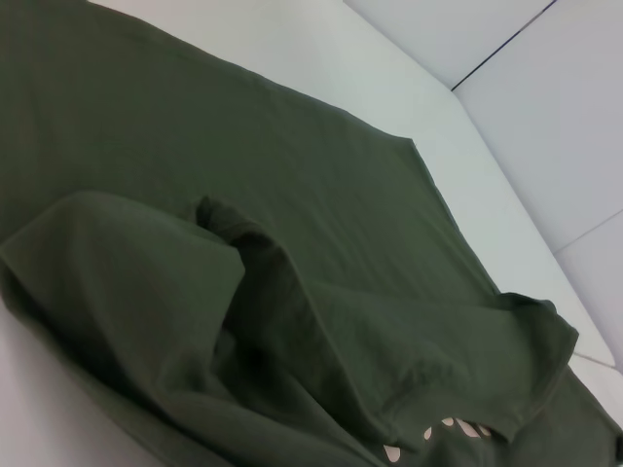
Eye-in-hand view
- estimated depth of the shirt at (x=292, y=195): 44.2 cm
- camera depth of the spot at (x=403, y=277): 49.2 cm
- depth of the spot at (x=300, y=415): 29.6 cm
- nearest to cam (the spot at (x=87, y=209)|the spot at (x=487, y=249)): the spot at (x=87, y=209)
